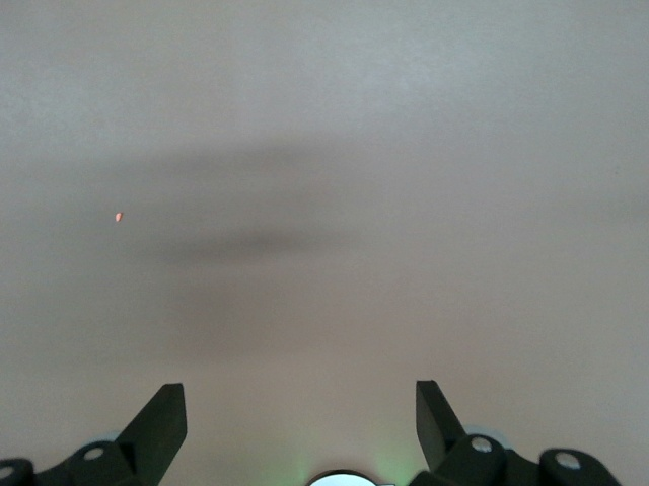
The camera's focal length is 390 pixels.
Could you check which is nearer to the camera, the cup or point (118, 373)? Cup not visible
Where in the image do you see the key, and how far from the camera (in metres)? No key visible
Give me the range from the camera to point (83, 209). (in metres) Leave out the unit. 0.519
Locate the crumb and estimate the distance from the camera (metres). (119, 217), 0.522 metres
